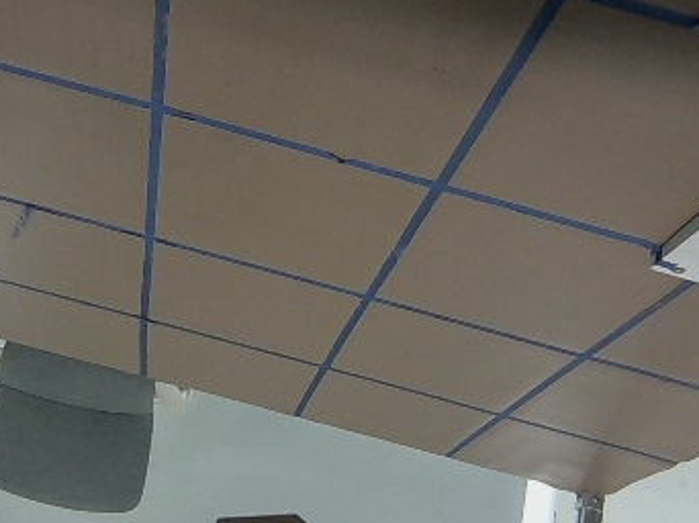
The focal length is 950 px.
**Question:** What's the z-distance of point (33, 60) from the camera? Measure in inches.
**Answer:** 29.0 in

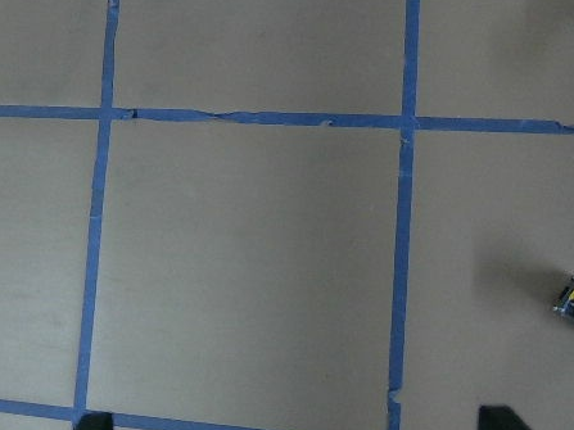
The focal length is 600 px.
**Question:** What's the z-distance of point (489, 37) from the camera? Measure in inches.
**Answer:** 17.7 in

